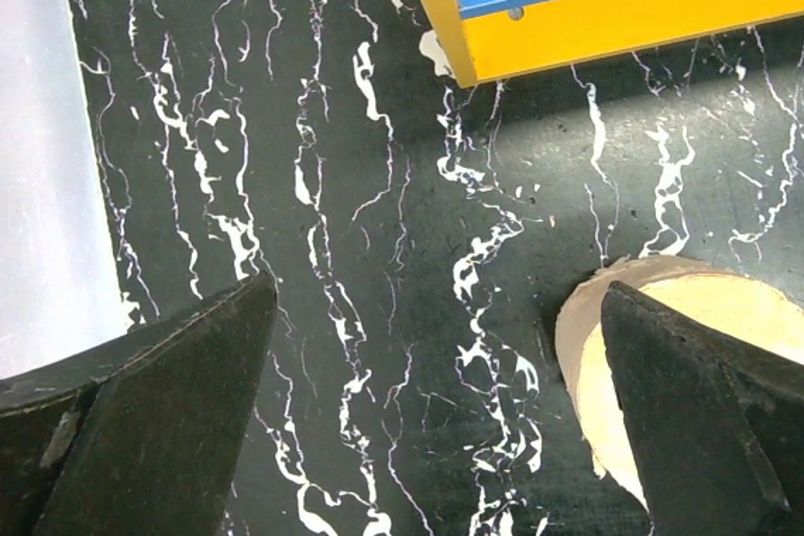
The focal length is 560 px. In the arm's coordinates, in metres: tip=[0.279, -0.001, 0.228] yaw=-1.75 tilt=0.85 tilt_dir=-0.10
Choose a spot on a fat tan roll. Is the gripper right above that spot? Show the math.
Fat tan roll: at (725, 301)
Spot straight below the gripper: (469, 240)
Error right in the picture ~ 0.118 m
Error up in the picture ~ -0.018 m
Picture right, in the arm's axes = (cos(yaw), sin(yaw)) = (cos(-1.75), sin(-1.75)) = (-0.178, -0.984)
Picture up, in the arm's axes = (-sin(yaw), cos(yaw)) = (0.984, -0.178)
Move = error right * picture right + error up * picture up = 0.118 * (-0.178, -0.984) + (-0.018) * (0.984, -0.178) = (-0.039, -0.113) m
New position = tip + move = (0.279, -0.001) + (-0.039, -0.113) = (0.240, -0.114) m
Length of the move = sqrt((-0.039)**2 + (-0.113)**2) = 0.120 m
Lined up (within 0.02 m)? 0.120 >= 0.02, so no
